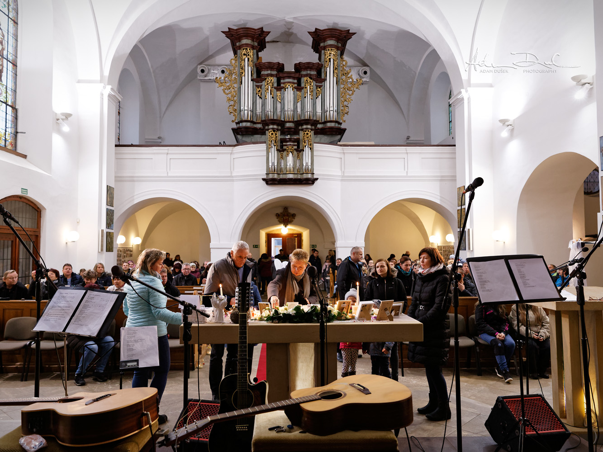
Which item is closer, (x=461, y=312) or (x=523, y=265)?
(x=523, y=265)

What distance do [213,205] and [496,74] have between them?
744 cm

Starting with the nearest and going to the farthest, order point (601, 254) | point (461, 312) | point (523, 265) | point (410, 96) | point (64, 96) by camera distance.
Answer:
point (523, 265) → point (601, 254) → point (461, 312) → point (64, 96) → point (410, 96)

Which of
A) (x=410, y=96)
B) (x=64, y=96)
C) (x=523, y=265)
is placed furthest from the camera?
(x=410, y=96)

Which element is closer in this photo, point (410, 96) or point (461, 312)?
point (461, 312)

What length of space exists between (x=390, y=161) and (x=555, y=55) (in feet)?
15.0

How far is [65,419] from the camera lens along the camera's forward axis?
8.08ft

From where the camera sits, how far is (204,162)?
1244cm

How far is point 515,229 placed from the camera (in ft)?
34.6

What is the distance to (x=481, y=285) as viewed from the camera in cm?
310

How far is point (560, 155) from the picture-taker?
29.5 ft

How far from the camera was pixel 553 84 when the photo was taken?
8922mm

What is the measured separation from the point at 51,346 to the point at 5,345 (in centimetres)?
50

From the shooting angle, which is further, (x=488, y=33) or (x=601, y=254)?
(x=488, y=33)

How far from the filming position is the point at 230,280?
15.4 feet

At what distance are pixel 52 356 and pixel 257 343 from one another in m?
3.93

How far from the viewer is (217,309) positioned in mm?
3747

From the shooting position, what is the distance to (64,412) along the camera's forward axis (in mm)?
2494

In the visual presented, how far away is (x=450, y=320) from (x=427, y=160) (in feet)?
23.1

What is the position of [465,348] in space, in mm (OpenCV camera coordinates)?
(2024, 1519, 6047)

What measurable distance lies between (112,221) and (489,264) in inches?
415

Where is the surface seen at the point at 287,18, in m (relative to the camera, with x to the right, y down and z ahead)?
(-0.42, -6.07, 14.25)

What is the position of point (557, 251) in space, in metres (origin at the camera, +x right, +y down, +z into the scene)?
(5.48, 0.54, 10.50)
